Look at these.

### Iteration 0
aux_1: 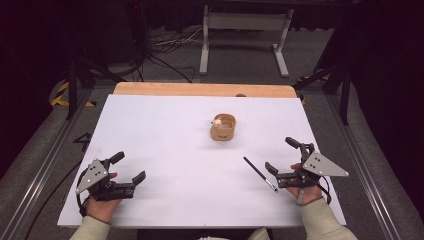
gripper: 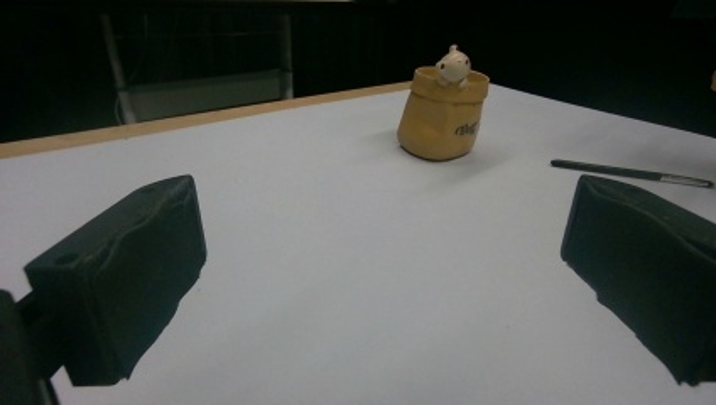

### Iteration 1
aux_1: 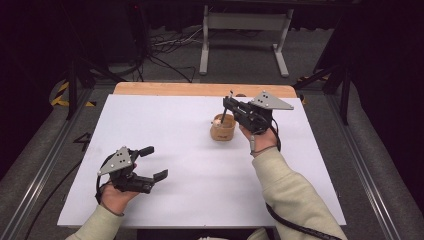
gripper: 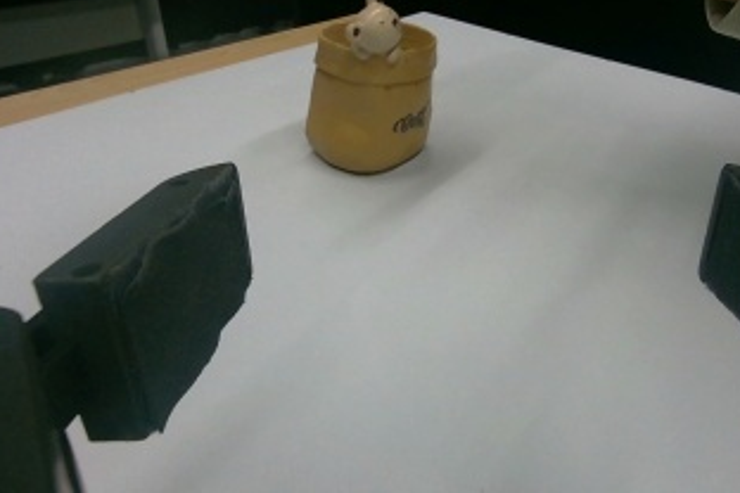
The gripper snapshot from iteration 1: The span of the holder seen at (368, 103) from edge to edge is 2.8 inches.
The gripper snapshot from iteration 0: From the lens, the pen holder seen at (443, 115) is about 13.6 inches away.
